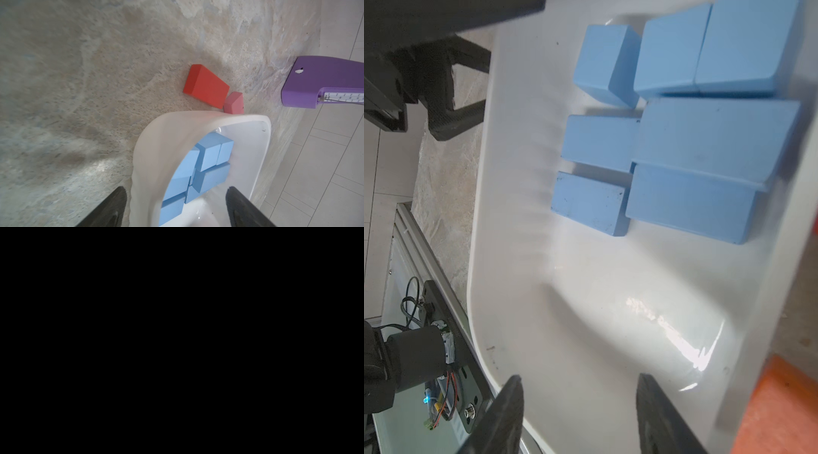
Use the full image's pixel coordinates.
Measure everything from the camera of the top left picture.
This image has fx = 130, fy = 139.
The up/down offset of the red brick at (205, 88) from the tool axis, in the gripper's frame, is 6 centimeters up.
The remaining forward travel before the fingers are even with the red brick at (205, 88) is 7 centimeters.
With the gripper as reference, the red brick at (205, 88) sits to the right.
